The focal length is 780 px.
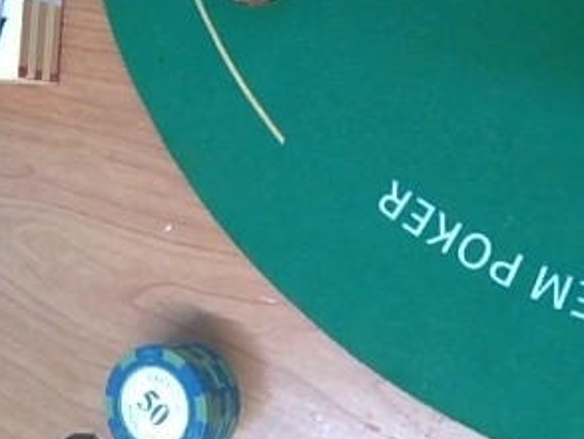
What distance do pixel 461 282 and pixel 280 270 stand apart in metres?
0.060

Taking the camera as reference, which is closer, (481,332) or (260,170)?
(481,332)

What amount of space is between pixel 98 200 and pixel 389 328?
0.119 metres

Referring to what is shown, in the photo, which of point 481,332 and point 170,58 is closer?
point 481,332

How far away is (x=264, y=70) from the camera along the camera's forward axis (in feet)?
0.841

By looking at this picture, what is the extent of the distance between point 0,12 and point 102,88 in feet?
0.138

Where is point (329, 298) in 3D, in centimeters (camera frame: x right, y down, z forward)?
(1.2, 2.5, 24.7)

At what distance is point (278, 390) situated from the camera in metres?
0.259

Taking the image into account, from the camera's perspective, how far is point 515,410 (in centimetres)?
22.1

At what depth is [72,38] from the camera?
0.294m

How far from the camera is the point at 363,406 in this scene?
245mm

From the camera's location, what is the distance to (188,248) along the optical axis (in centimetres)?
27.3

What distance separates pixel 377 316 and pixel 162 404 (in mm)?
75

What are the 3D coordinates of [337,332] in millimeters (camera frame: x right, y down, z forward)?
(15, 35, 246)

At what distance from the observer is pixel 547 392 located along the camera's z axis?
217mm

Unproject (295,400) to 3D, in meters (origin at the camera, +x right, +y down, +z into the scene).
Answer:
(0.002, 0.059, 0.256)

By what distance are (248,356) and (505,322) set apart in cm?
8.8

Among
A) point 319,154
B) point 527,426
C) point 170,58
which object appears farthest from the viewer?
point 170,58

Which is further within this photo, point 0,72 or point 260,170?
point 0,72

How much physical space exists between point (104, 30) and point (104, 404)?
5.16 inches

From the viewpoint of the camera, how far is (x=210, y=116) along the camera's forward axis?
0.266 meters

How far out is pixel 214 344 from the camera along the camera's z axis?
0.269 meters

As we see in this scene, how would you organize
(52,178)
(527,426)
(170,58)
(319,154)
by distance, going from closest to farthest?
(527,426) < (319,154) < (170,58) < (52,178)
